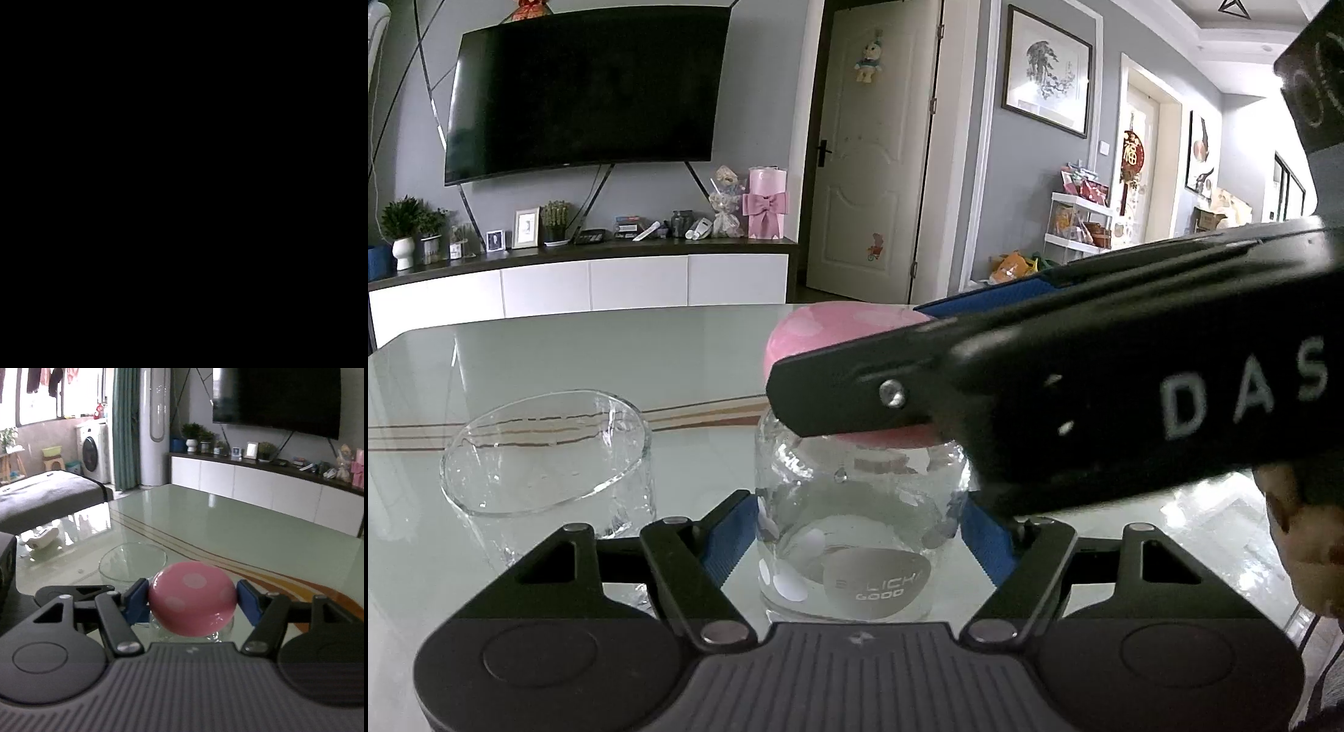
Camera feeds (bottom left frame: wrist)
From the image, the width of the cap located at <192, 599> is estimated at 5 cm.
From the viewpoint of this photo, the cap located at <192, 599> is 12 cm away.
